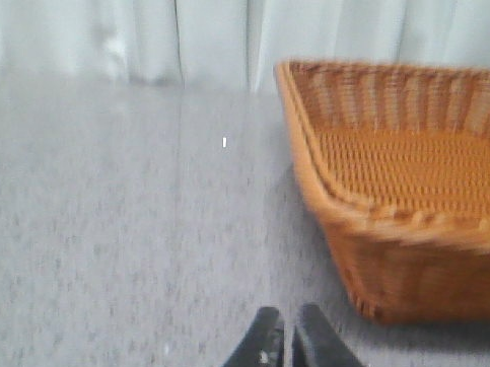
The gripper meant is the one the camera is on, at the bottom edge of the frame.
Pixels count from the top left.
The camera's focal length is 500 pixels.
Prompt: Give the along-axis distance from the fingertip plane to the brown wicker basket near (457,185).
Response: Approximately 26.4 cm.

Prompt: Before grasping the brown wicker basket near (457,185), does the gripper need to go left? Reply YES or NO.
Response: NO.

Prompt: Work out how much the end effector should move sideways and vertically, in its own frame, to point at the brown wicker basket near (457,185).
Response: 13.1 cm to the right, 3.4 cm down.

